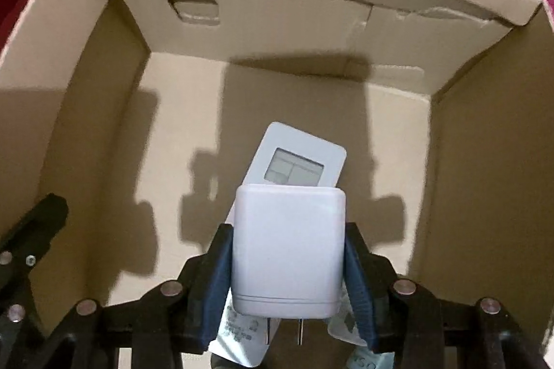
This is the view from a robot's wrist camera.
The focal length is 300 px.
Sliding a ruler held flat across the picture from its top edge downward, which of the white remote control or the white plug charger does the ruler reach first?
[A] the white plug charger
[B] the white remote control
[B] the white remote control

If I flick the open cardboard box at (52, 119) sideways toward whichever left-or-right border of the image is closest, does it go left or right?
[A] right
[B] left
[B] left

